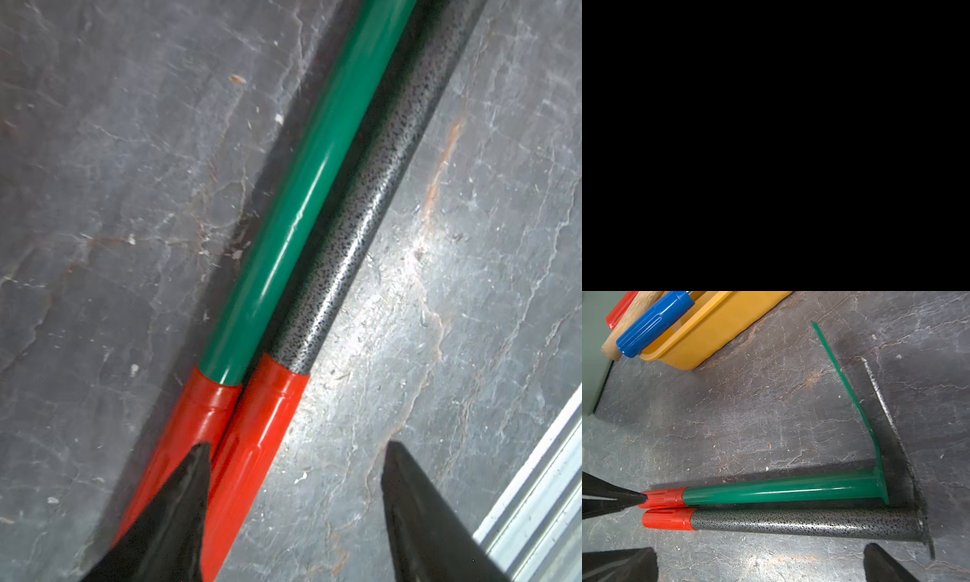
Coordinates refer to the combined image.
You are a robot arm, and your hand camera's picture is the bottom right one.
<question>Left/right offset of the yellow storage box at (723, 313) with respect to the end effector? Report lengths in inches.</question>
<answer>left 1.7 in</answer>
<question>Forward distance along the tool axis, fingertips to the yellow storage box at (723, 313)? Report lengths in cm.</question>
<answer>~21.1 cm</answer>
